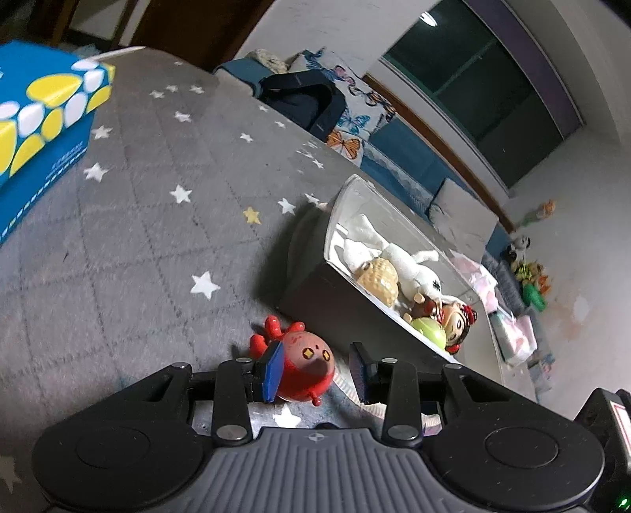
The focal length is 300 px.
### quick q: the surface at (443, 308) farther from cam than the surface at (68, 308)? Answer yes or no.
Yes

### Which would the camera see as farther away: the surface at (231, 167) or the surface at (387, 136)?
surface at (387, 136)

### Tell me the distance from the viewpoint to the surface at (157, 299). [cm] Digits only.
18.1

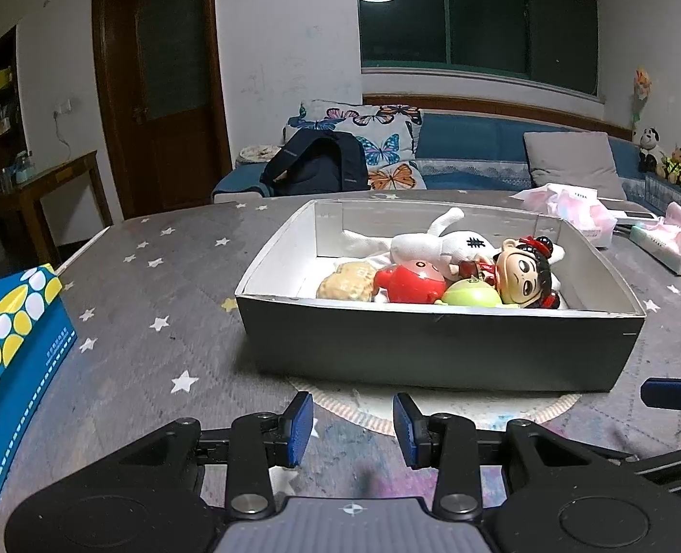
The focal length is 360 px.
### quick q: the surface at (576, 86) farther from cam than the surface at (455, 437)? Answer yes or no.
Yes

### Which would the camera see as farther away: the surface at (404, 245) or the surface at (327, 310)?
surface at (404, 245)

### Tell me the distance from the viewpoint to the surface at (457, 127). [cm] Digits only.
177.4

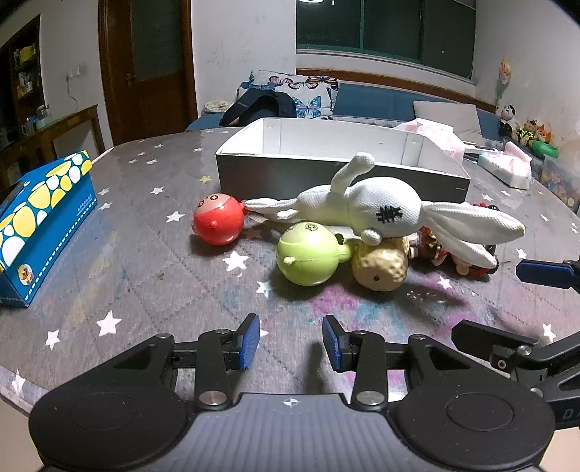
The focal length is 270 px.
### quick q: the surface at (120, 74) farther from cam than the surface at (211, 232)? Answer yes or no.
Yes

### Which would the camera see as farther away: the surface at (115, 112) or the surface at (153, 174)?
surface at (115, 112)

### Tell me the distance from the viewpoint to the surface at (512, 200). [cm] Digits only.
37.4

